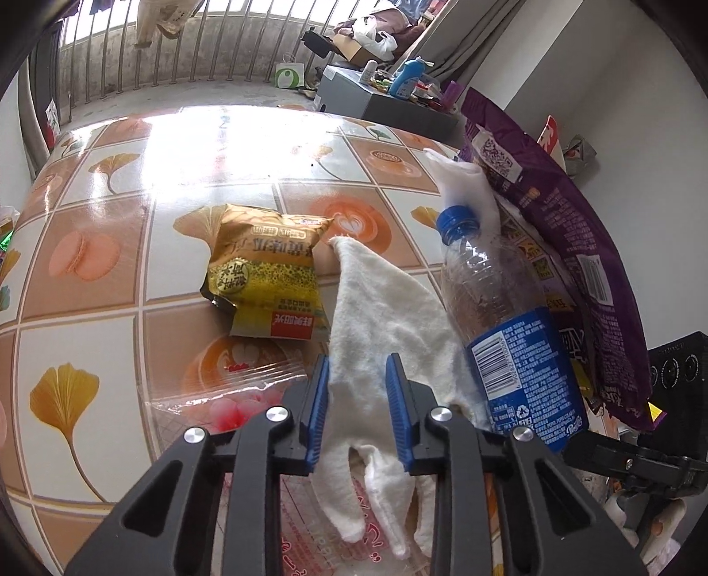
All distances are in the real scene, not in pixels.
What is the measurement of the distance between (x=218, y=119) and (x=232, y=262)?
240 mm

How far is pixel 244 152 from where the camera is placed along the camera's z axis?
21.1 centimetres

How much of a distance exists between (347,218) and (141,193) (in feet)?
0.55

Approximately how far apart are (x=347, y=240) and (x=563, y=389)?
0.498ft

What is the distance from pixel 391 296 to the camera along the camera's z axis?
15.9 centimetres

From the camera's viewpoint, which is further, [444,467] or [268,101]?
[268,101]

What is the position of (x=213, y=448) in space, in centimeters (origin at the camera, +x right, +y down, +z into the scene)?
(-4.2, 4.4, 6.4)

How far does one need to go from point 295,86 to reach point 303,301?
2147 mm

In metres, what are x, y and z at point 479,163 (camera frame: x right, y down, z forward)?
(0.075, -0.082, 0.138)

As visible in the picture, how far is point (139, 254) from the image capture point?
12.8 cm

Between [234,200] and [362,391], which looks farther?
[234,200]

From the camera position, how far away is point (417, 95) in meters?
0.89

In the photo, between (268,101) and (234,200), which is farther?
(268,101)

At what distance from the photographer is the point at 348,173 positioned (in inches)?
9.61

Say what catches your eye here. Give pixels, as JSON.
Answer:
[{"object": "tiled table", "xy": [111, 213]}]

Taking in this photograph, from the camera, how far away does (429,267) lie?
0.21 metres

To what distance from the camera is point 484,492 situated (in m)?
0.05

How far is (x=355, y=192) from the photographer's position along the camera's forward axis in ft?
0.76
